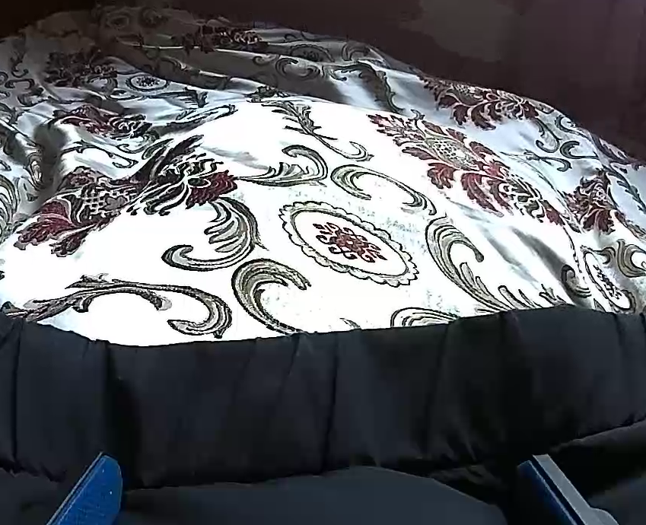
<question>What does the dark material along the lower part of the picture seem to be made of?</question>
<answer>Black fabric</answer>
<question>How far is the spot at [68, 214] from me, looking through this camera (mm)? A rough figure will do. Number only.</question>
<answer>294</answer>
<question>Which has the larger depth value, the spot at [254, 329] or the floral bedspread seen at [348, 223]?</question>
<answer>floral bedspread seen at [348, 223]</answer>
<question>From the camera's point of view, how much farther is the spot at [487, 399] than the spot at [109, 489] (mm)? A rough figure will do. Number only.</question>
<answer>42</answer>
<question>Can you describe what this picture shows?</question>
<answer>A white cloth with red floral designs and grey-brown scrolls is spread out behind gathered black fabric, with two blue gripper tips at the bottom edge.</answer>
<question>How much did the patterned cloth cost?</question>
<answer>I can't tell the cloth's price from the photo.</answer>
